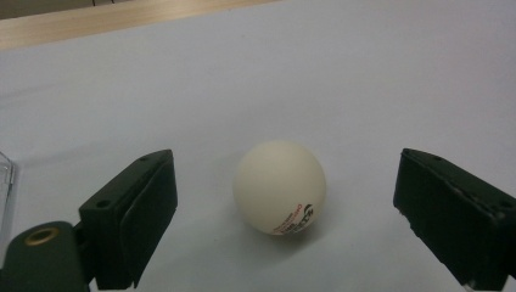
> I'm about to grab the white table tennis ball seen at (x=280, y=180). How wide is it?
3.8 cm
